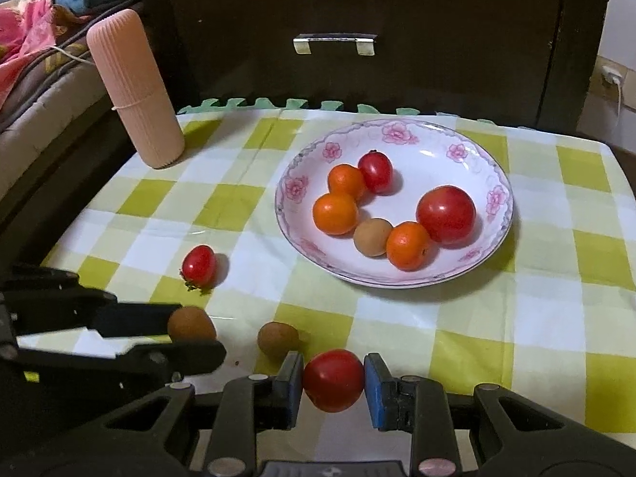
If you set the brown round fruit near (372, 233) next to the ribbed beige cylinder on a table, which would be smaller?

the brown round fruit

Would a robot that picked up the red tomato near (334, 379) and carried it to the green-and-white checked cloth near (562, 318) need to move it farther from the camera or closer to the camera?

farther

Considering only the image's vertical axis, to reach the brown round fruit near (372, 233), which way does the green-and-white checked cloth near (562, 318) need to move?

up

